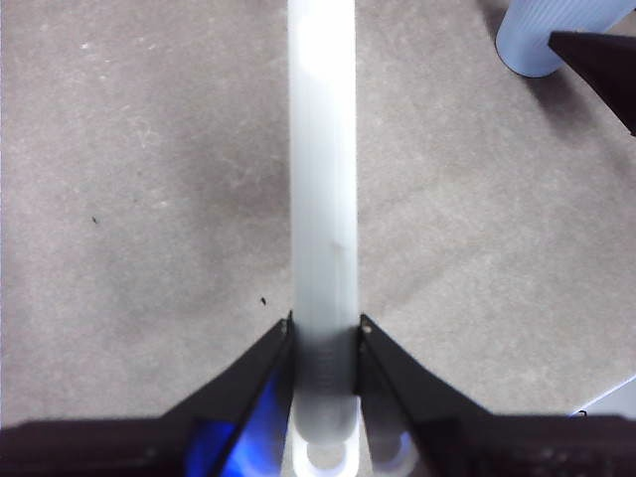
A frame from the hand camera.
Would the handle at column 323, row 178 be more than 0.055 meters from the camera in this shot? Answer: Yep.
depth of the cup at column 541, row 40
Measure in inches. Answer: Roughly 12.7 inches.
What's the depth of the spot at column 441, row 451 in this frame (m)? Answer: Roughly 0.067 meters.
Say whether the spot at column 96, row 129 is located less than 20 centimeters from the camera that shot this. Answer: Nope.
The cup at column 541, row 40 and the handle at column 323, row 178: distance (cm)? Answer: Roughly 28.9 centimeters.
